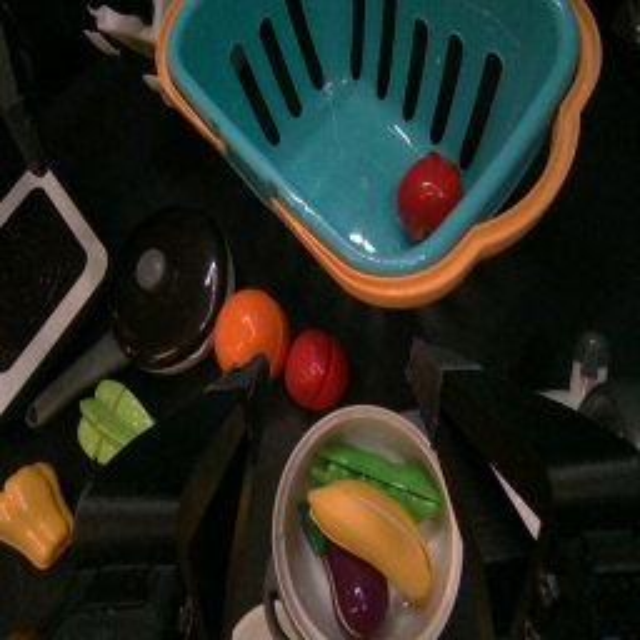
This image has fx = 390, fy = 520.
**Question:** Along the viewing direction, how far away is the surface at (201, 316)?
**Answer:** 0.324 m

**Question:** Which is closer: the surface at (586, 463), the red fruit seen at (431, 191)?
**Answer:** the surface at (586, 463)

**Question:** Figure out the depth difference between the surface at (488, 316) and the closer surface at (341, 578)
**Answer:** 0.049 m

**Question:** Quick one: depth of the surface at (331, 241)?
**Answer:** 0.219 m

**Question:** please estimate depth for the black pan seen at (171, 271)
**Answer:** 0.333 m

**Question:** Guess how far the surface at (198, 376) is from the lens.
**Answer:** 0.352 m

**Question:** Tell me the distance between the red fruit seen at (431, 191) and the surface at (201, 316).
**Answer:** 0.198 m

